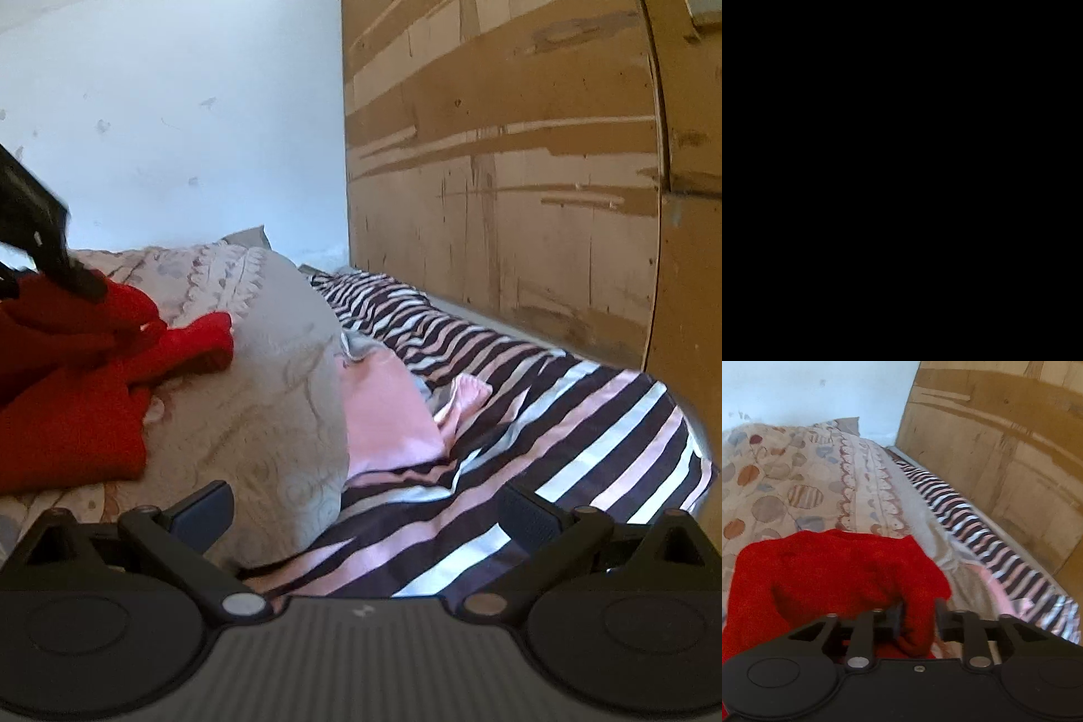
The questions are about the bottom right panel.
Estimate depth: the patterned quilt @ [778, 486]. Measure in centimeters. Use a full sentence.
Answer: The camera sees the patterned quilt @ [778, 486] at a depth of 38.7cm.
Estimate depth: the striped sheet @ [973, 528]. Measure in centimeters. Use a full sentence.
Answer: The camera sees the striped sheet @ [973, 528] at a depth of 52.4cm.
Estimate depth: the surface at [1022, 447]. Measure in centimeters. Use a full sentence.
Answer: The camera sees the surface at [1022, 447] at a depth of 60.5cm.
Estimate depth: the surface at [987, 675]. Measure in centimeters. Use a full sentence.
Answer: The camera sees the surface at [987, 675] at a depth of 4.9cm.
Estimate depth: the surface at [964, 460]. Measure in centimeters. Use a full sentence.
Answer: The camera sees the surface at [964, 460] at a depth of 87.5cm.
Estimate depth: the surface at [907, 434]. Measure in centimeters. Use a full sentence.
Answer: The camera sees the surface at [907, 434] at a depth of 127.3cm.
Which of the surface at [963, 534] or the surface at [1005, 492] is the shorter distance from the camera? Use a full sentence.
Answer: Comparing the surface at [963, 534] with the surface at [1005, 492], the nearer to the camera is the surface at [963, 534].
